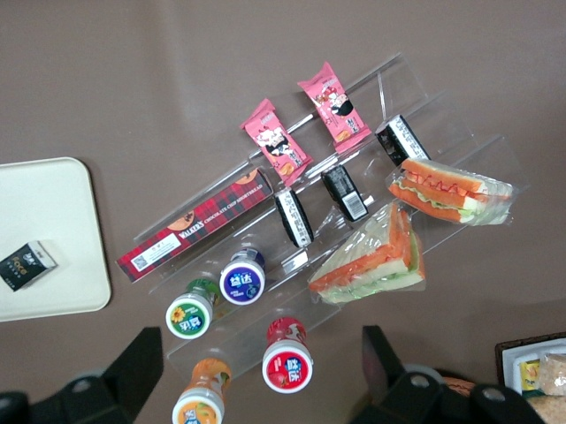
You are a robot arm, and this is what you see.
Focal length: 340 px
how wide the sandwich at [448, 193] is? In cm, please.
5.4
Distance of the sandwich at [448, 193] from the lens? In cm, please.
35.4
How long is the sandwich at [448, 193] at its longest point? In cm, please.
14.4
